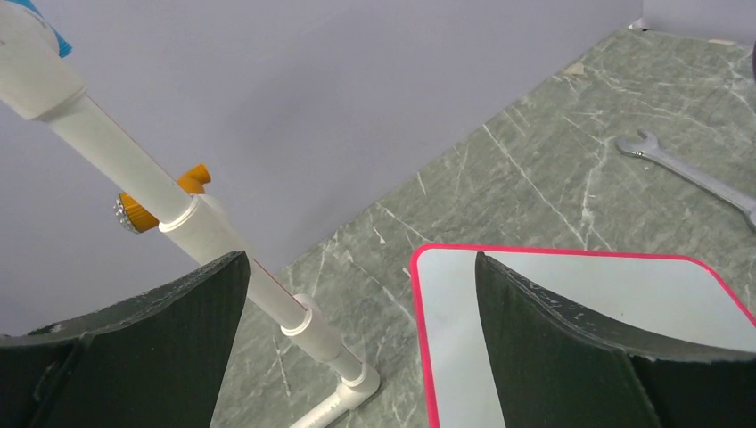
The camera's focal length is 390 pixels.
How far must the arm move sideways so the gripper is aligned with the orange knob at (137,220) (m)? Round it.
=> left by 0.20 metres
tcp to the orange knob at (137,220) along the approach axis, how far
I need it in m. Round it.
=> 0.12 metres
